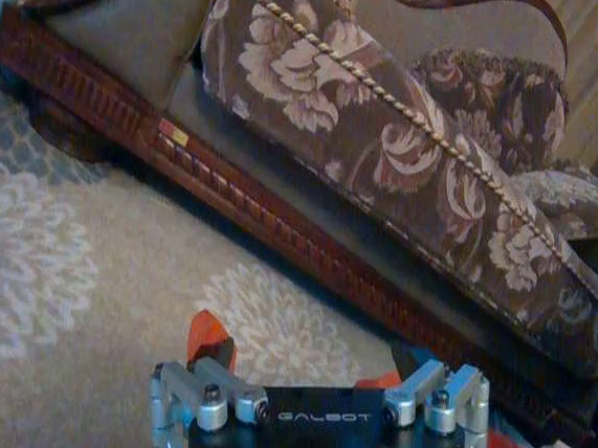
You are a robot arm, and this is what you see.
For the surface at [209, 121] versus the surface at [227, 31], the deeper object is the surface at [209, 121].
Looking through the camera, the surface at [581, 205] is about 1143 mm away.
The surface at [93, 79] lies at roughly 617 mm from the camera.
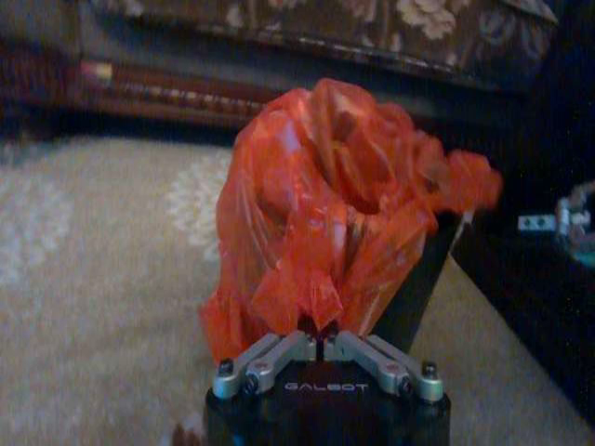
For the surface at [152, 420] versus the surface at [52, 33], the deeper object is the surface at [52, 33].
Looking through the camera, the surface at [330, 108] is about 289 mm away.
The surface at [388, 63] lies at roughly 774 mm from the camera.
